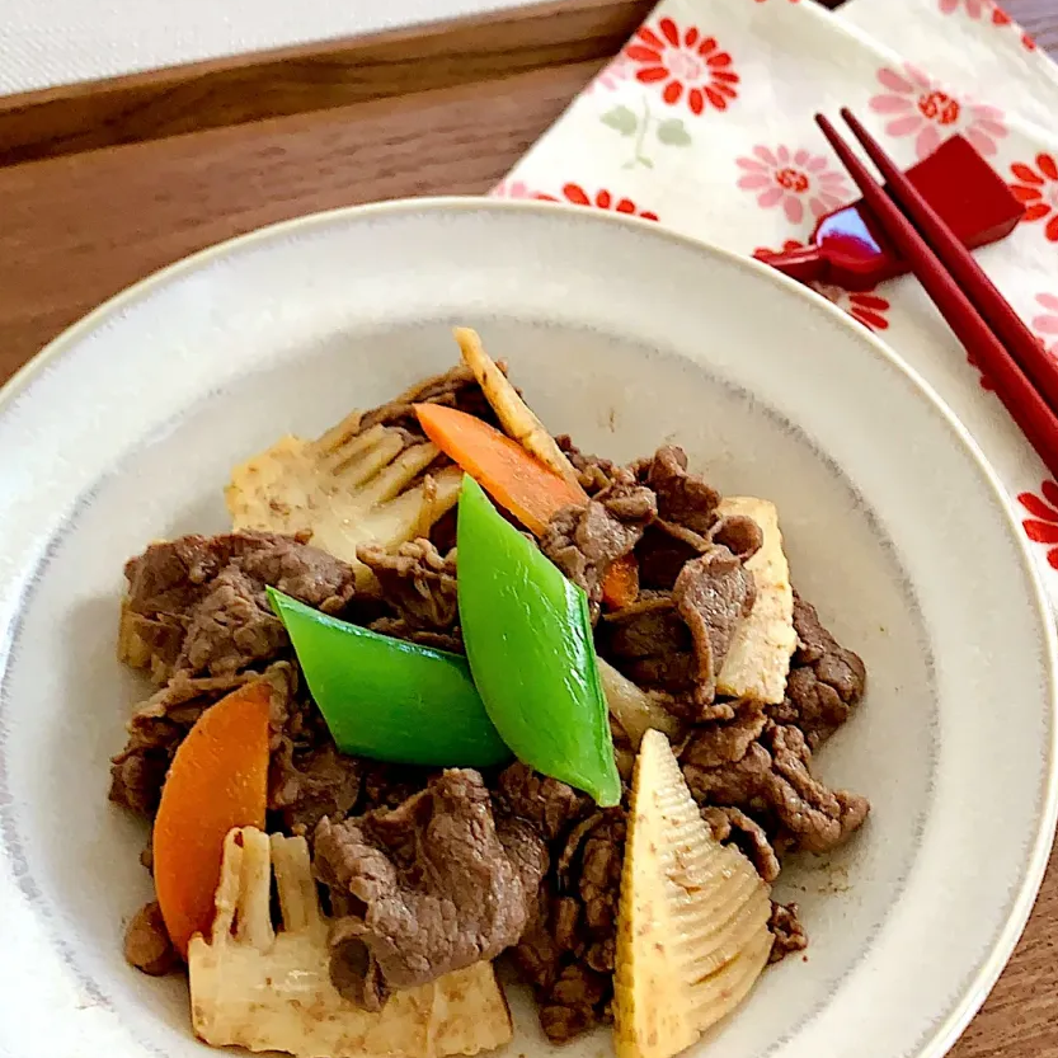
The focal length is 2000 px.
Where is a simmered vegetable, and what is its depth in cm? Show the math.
Location: (680, 918)
Edges: (654, 729), (680, 1048)
Apparent span = √((680 − 654)² + (1048 − 729)²) = 320 px
Physical span ≈ 5.7 cm
Depth = focal length × physical span / apparent span = 2000 × 5.7 / 320 = 35.6 cm
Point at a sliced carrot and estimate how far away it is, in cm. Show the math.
Location: (208, 804)
Edges: (179, 954), (248, 685)
Apparent span = √((248 − 179)² + (954 − 685)²) = 278 px
Physical span ≈ 5.1 cm
Depth = focal length × physical span / apparent span = 2000 × 5.1 / 278 = 36.7 cm
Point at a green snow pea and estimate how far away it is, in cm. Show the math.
Location: (532, 652)
Edges: (464, 483), (593, 802)
Apparent span = √((593 − 464)² + (802 − 483)²) = 344 px
Physical span ≈ 6.2 cm
Depth = focal length × physical span / apparent span = 2000 × 6.2 / 344 = 36.0 cm
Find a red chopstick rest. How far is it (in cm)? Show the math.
Location: (869, 244)
Edges: (788, 273), (1002, 182)
Apparent span = √((1002 − 788)² + (273 − 182)²) = 233 px
Physical span ≈ 5.5 cm
Depth = focal length × physical span / apparent span = 2000 × 5.5 / 233 = 47.2 cm
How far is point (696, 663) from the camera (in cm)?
37.9
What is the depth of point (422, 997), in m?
0.354
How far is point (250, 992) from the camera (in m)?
0.347
